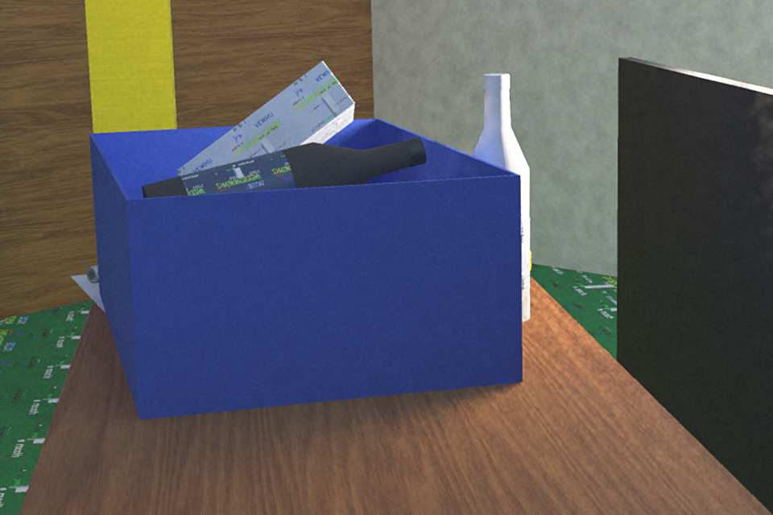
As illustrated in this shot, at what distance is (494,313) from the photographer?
5.091ft

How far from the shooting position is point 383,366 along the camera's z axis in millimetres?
1532

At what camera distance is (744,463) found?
175.8cm

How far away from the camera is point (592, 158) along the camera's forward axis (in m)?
5.02

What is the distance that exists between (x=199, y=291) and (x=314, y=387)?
15.6 centimetres

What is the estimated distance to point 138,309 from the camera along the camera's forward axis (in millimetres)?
1458

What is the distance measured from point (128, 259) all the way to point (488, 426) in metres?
0.39

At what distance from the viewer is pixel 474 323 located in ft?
5.08

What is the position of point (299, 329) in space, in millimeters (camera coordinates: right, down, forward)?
(-88, 72, 1502)

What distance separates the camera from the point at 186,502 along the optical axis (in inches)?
49.26

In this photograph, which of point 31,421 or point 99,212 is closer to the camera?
point 99,212

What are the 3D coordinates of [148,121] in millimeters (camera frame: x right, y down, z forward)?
(-500, -285, 3144)

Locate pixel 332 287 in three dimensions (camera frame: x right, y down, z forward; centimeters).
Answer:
(-5.5, 3.0, 150.3)

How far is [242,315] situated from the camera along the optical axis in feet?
4.87

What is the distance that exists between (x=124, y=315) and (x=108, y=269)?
23.6 centimetres

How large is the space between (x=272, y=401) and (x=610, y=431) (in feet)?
1.12

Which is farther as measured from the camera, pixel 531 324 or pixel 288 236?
pixel 531 324

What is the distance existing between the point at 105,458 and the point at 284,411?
0.667 ft

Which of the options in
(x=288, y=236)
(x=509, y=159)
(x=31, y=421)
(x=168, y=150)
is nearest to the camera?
(x=288, y=236)

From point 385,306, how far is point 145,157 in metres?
0.63

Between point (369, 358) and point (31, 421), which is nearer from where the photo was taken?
point (369, 358)

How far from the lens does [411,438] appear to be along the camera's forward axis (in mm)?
1403

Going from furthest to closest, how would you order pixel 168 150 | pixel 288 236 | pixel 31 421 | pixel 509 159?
pixel 31 421 → pixel 168 150 → pixel 509 159 → pixel 288 236
